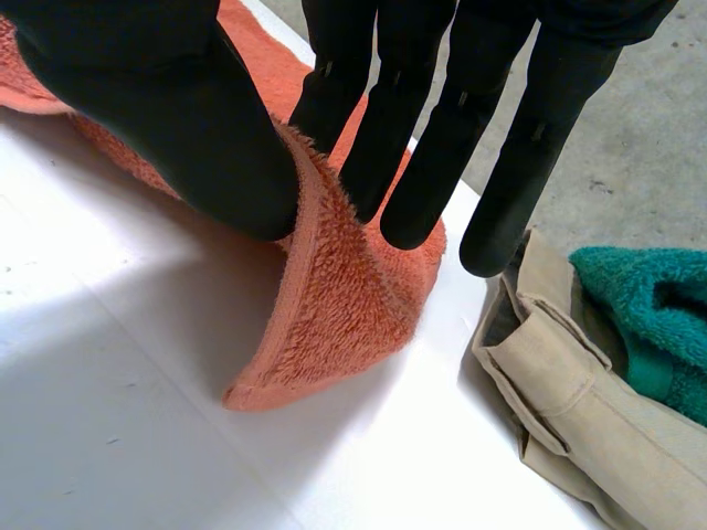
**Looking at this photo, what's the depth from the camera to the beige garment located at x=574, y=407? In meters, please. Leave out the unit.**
0.179

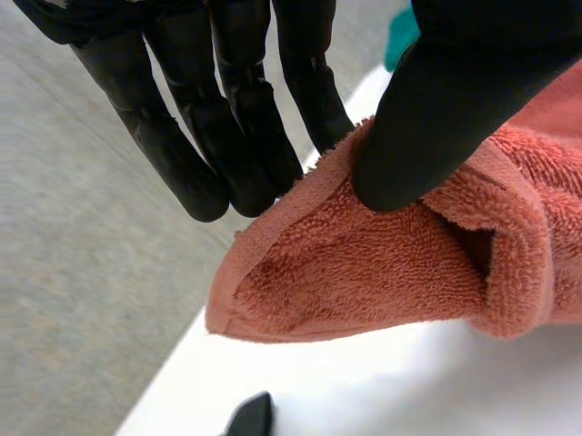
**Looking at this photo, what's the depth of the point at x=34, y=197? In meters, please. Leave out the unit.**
0.521

